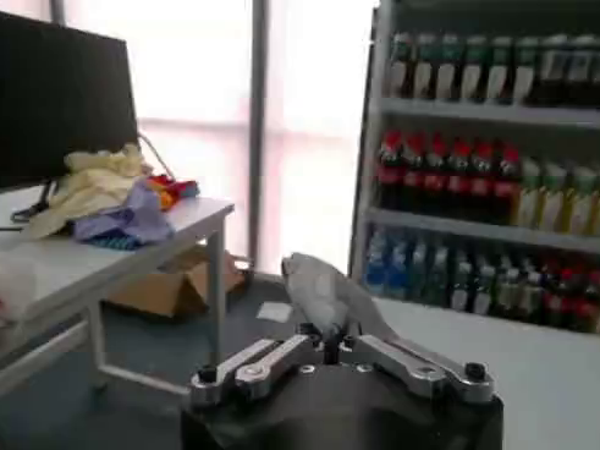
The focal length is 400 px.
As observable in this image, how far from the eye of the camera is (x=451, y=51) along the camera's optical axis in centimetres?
123.5

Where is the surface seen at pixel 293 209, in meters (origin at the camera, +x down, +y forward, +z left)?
(-0.080, 2.137, 0.032)

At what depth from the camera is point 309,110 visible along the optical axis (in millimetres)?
1994

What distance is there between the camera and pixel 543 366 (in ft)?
1.555

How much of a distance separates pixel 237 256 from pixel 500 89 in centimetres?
156.2

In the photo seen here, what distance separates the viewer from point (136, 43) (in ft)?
7.158

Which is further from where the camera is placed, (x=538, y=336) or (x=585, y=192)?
(x=585, y=192)

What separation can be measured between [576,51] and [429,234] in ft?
2.341

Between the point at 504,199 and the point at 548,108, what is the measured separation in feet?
0.961

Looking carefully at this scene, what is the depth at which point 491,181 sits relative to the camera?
1248 millimetres

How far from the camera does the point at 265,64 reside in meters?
1.995

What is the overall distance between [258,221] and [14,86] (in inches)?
57.24

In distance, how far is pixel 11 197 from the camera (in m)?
1.061

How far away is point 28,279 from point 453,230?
113.9cm

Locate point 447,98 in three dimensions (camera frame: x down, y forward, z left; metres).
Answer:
(-0.395, 1.256, -0.462)

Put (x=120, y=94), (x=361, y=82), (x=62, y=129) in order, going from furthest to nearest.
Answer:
(x=361, y=82) > (x=120, y=94) > (x=62, y=129)

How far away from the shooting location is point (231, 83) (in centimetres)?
208.5

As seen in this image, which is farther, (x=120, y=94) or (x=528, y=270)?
(x=528, y=270)

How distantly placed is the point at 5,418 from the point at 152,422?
0.462 m

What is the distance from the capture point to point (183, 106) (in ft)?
7.211

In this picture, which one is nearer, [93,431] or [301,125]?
[93,431]

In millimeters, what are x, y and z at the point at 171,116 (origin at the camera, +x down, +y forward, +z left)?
(-596, 2235, 707)

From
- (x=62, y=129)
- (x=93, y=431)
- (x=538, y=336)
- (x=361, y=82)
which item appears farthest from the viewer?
(x=361, y=82)
